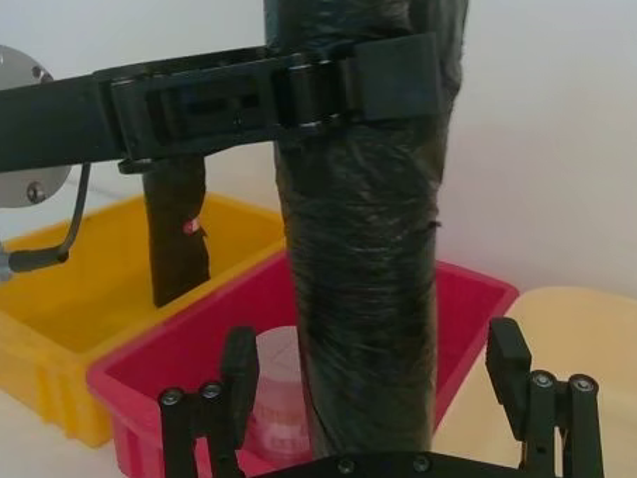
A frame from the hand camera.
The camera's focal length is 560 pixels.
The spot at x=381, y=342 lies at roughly 148 mm from the camera.
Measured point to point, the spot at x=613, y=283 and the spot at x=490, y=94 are 179 mm apart.
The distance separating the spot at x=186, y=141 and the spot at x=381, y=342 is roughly 72 mm.
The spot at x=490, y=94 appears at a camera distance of 432 mm.
